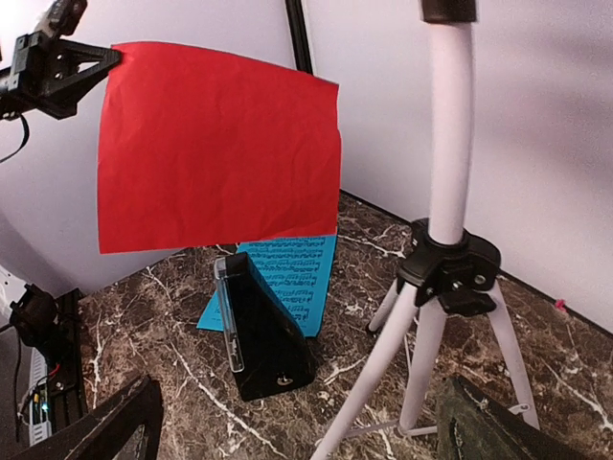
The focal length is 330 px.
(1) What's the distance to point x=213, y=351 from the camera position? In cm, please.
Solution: 48.0
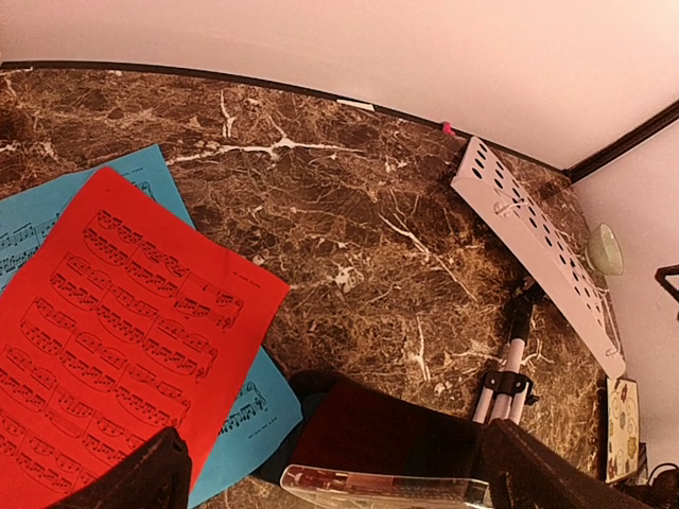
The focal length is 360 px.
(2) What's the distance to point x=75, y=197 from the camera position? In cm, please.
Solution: 26.1
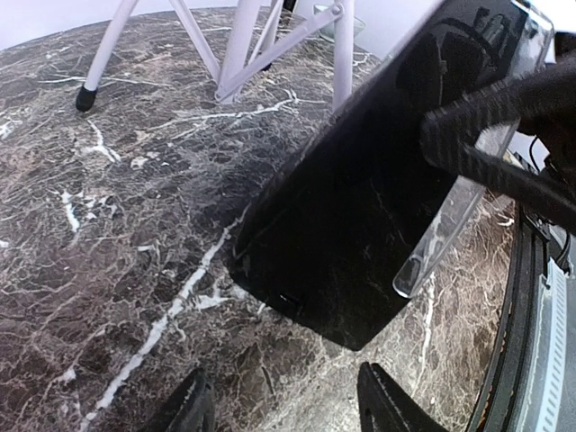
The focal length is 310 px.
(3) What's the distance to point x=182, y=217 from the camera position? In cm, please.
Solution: 21.2
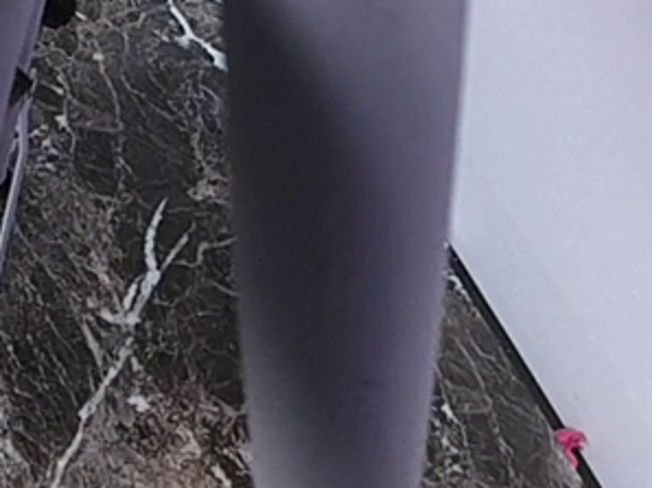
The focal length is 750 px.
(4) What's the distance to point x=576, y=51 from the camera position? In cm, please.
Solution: 41.1
